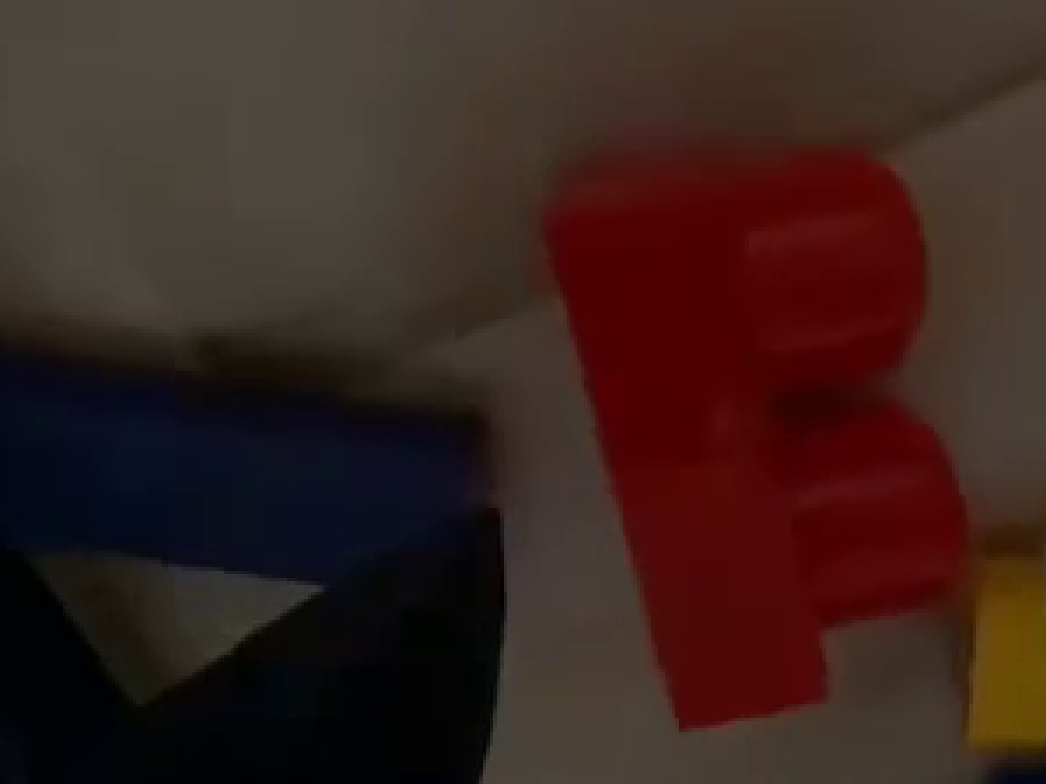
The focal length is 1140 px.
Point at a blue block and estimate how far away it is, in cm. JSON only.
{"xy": [68, 456], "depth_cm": 15.1}
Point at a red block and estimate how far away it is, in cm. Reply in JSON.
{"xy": [736, 264], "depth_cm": 12.6}
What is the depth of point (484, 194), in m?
0.15
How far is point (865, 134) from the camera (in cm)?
14.2
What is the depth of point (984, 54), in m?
0.14
